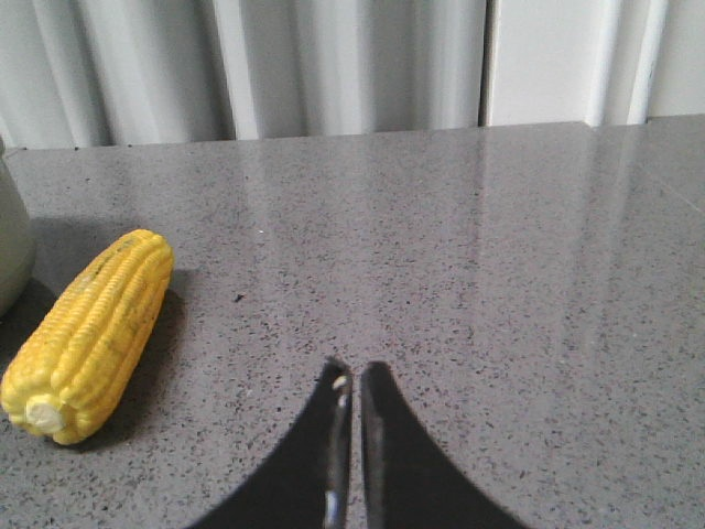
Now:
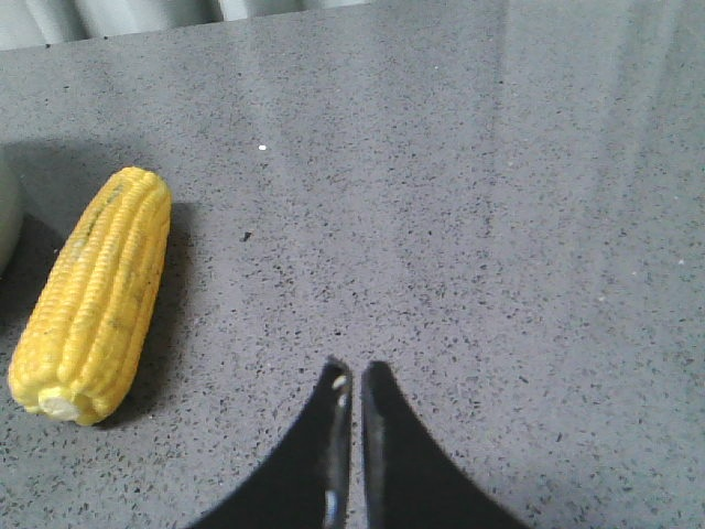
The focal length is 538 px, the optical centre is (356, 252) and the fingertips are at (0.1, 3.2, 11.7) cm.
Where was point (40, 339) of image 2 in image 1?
[39, 348]
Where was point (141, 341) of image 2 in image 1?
[130, 369]
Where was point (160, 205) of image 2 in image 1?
[163, 262]
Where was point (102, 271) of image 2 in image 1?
[106, 301]
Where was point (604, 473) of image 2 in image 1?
[564, 507]
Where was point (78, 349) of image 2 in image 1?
[74, 359]
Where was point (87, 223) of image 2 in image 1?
[97, 264]
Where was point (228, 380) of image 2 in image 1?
[207, 415]
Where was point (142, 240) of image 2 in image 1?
[144, 285]
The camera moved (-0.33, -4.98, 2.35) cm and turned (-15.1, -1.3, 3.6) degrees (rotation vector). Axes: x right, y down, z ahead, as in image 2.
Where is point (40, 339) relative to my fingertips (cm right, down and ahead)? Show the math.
Same point in image 1: (39, 348)
Lens distortion: small
With the camera's turn undone = (39, 348) rotated by (15.1, 1.3, -3.6) degrees = (62, 224)
Shift in y = 224 − 339 = -115 px
Pixels from centre = 224 − 252 = -28 px
Depth = (focal length × move down − pixels from centre × move ahead) ÷ shift = (538 × (-4.98) − (-28) × 2.35) ÷ (-115) = (-2679.24 − (-65.8)) ÷ (-115) = -2613.44 ÷ (-115) = 22.7 cm
Right of the camera ≈ -13.2 cm
Down from the camera ≈ 3.6 cm
Offset = (right, down, depth) − fingertips = (-13.2, 3.6, 22.7) − (0.1, 3.2, 11.7) = (-13.3, 0.4, 11.0) cm
Between the fingers? no
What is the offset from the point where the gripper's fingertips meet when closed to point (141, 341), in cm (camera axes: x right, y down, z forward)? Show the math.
Same point in image 1: (130, 369)
Lens distortion: small
With the camera's turn undone = (130, 369) rotated by (15.1, 1.3, -3.6) degrees = (153, 238)
Shift in y = 238 − 341 = -103 px
Pixels from centre = 238 − 252 = -14 px
Depth = (focal length × move down − pixels from centre × move ahead) ÷ shift = (538 × (-4.98) − (-14) × 2.35) ÷ (-103) = (-2679.24 − (-32.9)) ÷ (-103) = -2646.34 ÷ (-103) = 25.7 cm
Right of the camera = (x − centre x) × depth ÷ focal length = (141 − 356) × 25.7 ÷ 538 = -10.3 cm
Down from the camera = (y − centre y) × depth ÷ focal length = (341 − 252) × 25.7 ÷ 538 = 4.3 cm
Offset = (right, down, depth) − fingertips = (-10.3, 4.3, 25.7) − (0.1, 3.2, 11.7) = (-10.4, 1.1, 14.0) cm
Between the fingers? no
